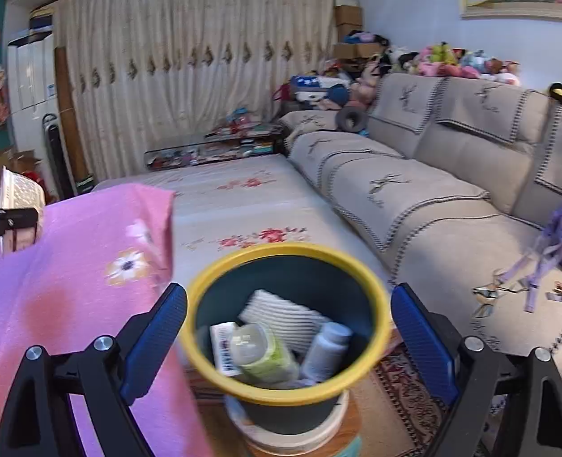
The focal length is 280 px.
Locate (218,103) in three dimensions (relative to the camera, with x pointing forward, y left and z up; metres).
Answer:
(2.563, 0.648, 1.275)

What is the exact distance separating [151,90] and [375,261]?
8.508ft

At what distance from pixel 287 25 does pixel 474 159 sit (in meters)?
2.25

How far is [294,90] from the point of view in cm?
213.9

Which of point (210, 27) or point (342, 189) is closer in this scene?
point (342, 189)

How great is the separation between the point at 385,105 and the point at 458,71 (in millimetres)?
660

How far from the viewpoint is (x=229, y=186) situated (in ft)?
6.10

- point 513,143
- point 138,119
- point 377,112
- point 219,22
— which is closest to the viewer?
point 513,143

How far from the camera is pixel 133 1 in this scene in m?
1.70

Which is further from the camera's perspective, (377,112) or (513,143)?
(377,112)

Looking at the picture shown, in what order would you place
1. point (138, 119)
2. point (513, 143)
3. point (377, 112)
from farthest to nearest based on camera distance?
point (138, 119) → point (377, 112) → point (513, 143)

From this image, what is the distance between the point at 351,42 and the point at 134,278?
2616 mm

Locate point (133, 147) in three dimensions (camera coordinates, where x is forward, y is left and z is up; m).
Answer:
(2.474, 1.537, 0.813)

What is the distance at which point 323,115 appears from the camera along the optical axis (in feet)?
6.58

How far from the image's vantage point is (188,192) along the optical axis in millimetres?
1822

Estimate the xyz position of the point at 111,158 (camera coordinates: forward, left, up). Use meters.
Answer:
(2.437, 1.793, 0.708)

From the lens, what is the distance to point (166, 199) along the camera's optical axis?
0.47 metres

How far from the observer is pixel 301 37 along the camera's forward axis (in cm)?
231.4

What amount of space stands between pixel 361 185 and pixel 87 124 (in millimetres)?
2732

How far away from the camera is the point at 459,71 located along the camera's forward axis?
3.823 ft

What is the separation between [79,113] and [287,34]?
90.54 inches

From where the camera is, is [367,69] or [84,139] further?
[84,139]

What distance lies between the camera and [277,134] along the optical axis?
246.9cm
